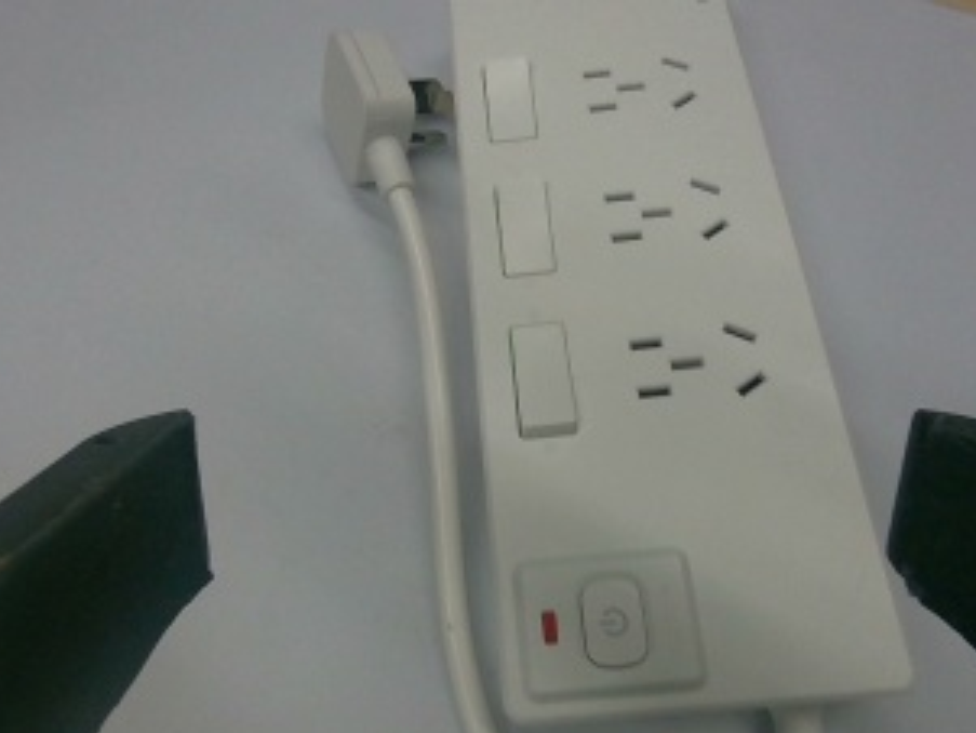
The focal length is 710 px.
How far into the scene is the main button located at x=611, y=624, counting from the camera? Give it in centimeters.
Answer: 15.1 centimeters.
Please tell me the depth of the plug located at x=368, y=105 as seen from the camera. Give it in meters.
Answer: 0.198 meters.
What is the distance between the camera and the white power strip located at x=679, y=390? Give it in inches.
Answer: 6.7 inches.
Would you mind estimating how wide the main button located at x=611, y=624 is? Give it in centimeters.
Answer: 1.3 centimeters.
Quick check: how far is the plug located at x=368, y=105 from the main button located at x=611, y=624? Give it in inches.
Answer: 5.9 inches.
